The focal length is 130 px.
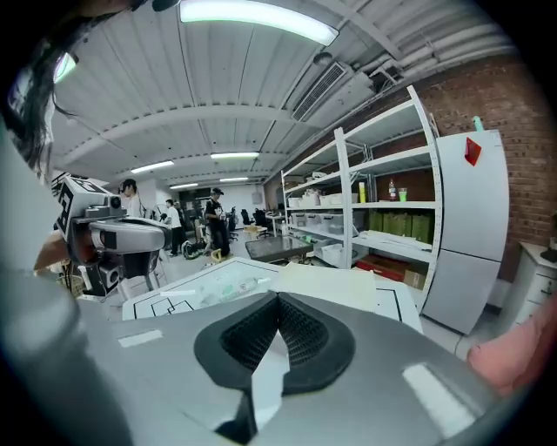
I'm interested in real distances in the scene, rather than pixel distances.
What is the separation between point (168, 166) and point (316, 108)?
4601 millimetres

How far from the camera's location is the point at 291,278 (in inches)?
13.39

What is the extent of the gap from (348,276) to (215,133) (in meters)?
3.555

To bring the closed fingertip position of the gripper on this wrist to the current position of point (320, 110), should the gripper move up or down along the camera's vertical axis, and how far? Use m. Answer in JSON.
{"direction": "up", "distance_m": 1.933}

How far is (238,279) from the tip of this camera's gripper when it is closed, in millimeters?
340

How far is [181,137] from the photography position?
225.0 centimetres

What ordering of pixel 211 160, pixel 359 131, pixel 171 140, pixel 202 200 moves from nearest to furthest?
pixel 359 131 → pixel 171 140 → pixel 211 160 → pixel 202 200

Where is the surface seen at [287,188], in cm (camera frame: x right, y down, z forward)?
(25.5, -96.5, 323.8)

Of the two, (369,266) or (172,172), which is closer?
(369,266)

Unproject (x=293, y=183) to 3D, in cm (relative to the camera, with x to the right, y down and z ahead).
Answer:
(40.1, -107.8, 315.4)

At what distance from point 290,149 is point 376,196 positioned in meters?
3.254

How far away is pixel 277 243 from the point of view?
1.470 m

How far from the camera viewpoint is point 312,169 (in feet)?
9.386

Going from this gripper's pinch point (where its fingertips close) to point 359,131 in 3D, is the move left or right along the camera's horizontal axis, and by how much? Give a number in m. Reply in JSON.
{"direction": "right", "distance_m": 0.935}

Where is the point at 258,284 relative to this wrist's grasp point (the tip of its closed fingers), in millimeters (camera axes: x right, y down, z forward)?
(-61, 157, 348)

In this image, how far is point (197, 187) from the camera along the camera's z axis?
5015mm

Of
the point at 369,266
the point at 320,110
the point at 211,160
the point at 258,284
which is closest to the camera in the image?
the point at 258,284

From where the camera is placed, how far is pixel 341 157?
4.716ft

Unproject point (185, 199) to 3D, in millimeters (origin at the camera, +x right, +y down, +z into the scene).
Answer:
(-4070, -1236, 5095)

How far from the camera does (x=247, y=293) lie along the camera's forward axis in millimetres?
404

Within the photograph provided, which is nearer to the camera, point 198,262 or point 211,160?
point 198,262

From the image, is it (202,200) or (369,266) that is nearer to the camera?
(369,266)

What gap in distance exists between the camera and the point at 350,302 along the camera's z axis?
0.219m

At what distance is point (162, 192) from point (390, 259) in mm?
7059

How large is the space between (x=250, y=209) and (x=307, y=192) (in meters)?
3.853

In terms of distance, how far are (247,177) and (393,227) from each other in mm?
5400

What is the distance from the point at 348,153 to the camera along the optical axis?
6.190 ft
